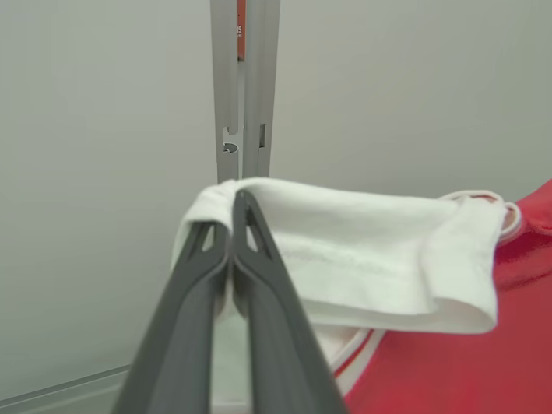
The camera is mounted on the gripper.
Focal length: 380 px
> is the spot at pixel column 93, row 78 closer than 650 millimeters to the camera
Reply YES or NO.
YES.
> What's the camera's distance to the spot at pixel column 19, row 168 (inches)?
16 inches.
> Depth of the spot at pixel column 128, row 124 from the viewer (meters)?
0.43 meters.
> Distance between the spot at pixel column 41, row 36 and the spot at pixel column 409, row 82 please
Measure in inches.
18 inches.
